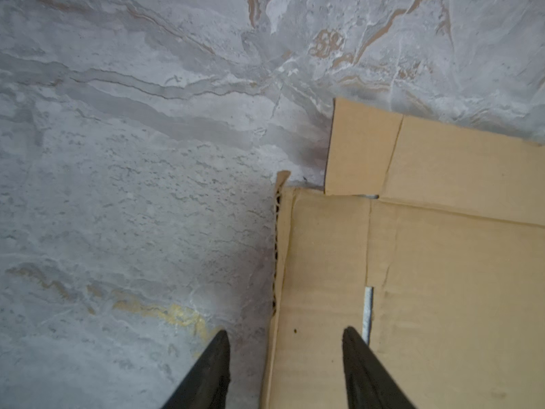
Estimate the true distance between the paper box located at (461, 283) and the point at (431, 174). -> 3 inches
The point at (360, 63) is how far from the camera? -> 6 inches
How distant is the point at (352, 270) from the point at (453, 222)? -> 3 inches
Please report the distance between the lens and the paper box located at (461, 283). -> 6 inches
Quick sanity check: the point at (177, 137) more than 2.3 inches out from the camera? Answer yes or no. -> yes
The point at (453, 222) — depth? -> 6 inches
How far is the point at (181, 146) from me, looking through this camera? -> 5 inches
